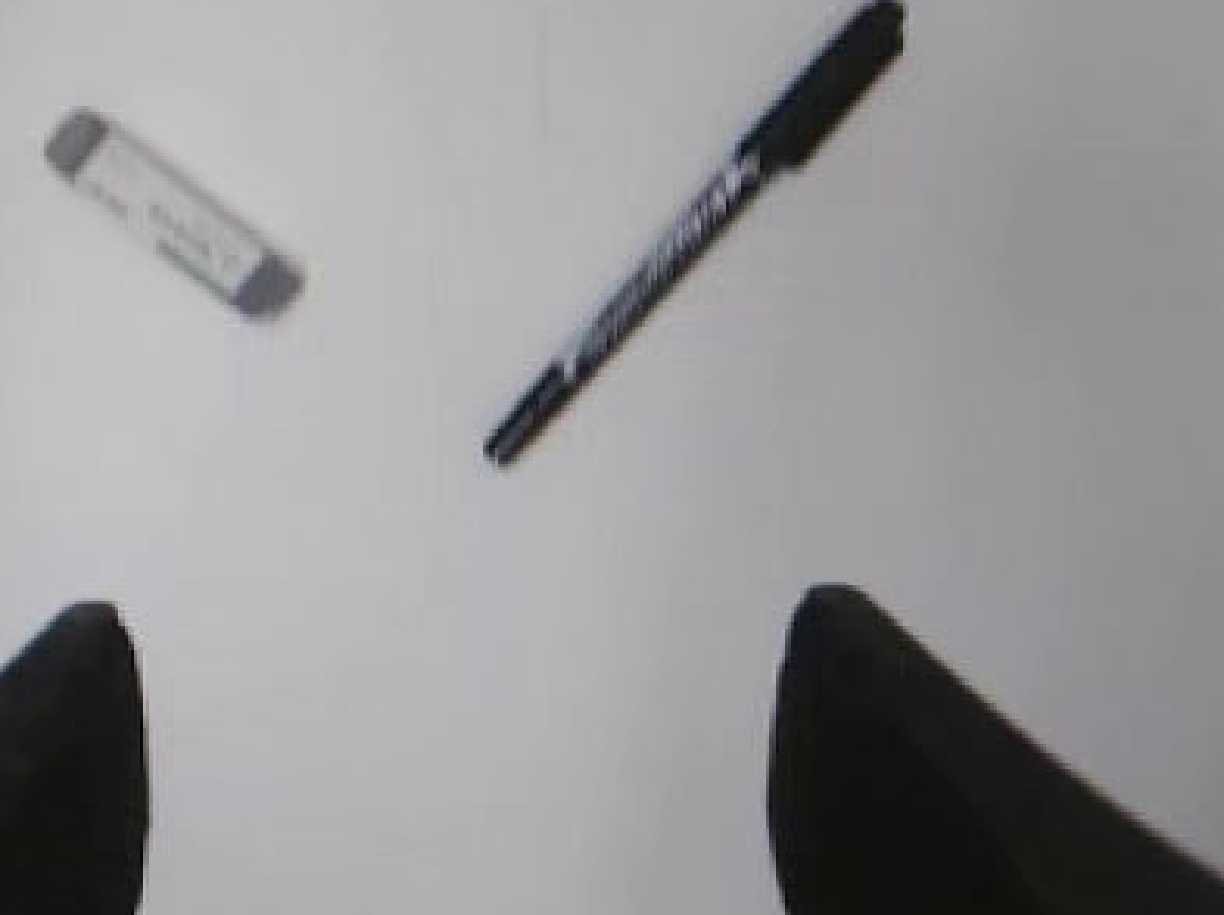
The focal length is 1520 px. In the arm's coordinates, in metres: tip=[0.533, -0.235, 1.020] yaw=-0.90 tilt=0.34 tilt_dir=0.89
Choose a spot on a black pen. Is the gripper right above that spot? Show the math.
Black pen: pixel (864, 48)
Going straight down, the gripper lands at: (521, 410)
Gap right in the image ≈ 0.073 m
Gap up in the image ≈ 0.080 m
Image right, in the arm's axes = (cos(yaw), sin(yaw)) = (cos(-0.90), sin(-0.90)) = (0.622, -0.783)
Image up, in the arm's axes = (-sin(yaw), cos(yaw)) = (0.783, 0.622)
Move = gap right × image right + gap up × image up = 0.073 × (0.622, -0.783) + 0.080 × (0.783, 0.622) = (0.108, -0.007) m
New position = tip + move = (0.533, -0.235) + (0.108, -0.007) = (0.641, -0.242) m
Distance to move = √(0.108² + (-0.007)²) = 0.108 m
Lined up (within 0.02 m)? 0.108 ≥ 0.02, so no
